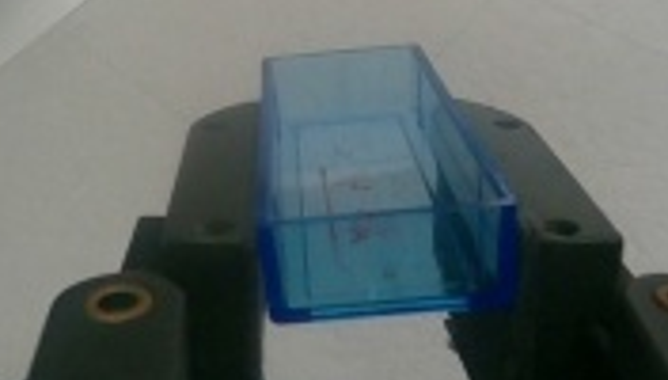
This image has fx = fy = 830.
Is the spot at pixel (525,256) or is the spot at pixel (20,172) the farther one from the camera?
the spot at pixel (20,172)
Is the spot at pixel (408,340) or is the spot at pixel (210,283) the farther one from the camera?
the spot at pixel (408,340)
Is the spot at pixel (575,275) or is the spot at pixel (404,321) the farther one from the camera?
the spot at pixel (404,321)
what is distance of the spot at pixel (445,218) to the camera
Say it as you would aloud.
eighty-two millimetres
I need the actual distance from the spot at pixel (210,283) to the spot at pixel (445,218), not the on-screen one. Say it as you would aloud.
twenty-four millimetres
